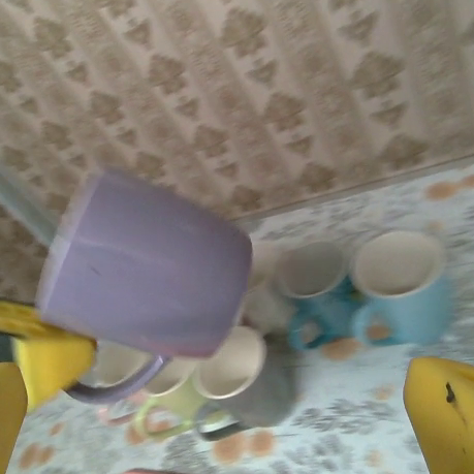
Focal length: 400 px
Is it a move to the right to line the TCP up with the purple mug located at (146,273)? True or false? false
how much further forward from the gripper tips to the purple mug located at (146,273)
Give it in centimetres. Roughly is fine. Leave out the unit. 8
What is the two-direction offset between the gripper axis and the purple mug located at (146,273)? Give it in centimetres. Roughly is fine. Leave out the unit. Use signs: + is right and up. [-3, -2]
